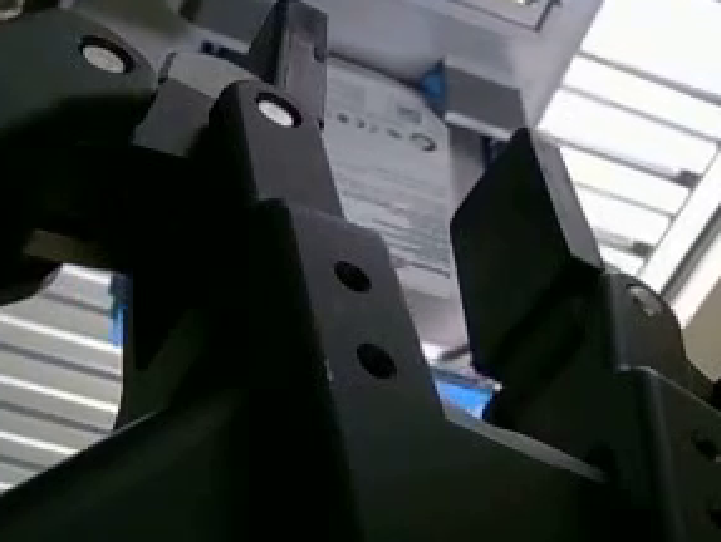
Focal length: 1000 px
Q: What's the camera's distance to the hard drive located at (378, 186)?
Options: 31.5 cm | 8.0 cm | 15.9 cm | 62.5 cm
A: 31.5 cm
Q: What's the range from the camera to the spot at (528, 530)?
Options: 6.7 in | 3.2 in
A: 3.2 in
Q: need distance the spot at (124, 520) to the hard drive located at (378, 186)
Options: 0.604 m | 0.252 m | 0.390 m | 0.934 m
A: 0.252 m
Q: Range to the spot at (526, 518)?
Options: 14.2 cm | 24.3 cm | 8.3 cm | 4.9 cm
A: 8.3 cm
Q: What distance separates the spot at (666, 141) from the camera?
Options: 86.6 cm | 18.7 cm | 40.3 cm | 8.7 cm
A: 40.3 cm
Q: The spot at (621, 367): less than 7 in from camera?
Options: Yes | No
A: Yes
